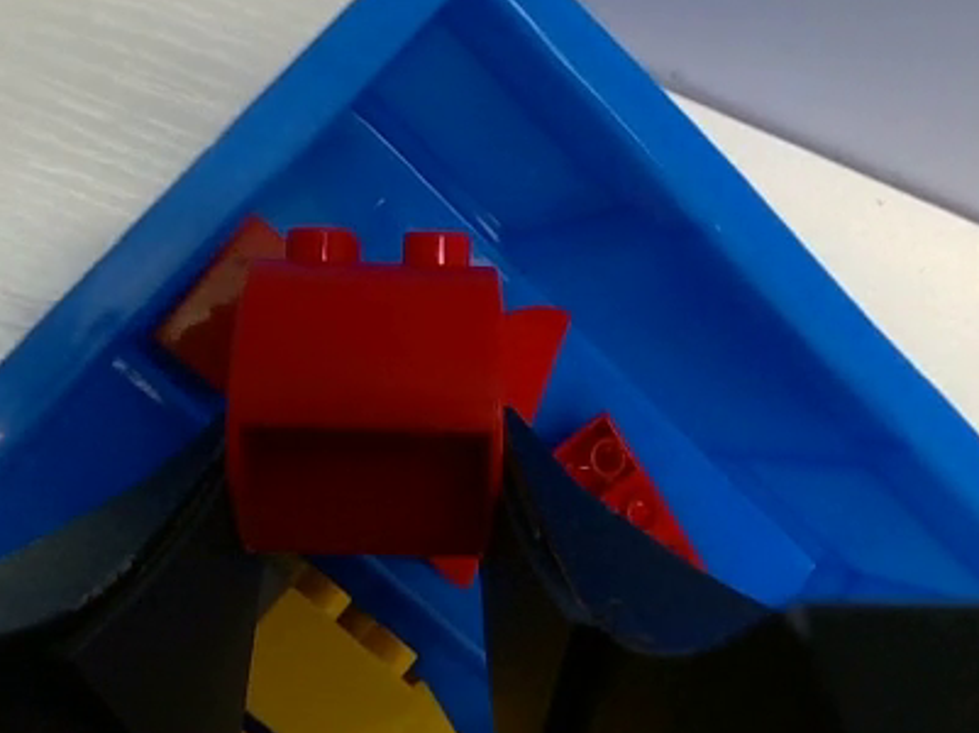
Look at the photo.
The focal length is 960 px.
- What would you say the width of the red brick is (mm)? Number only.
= 33
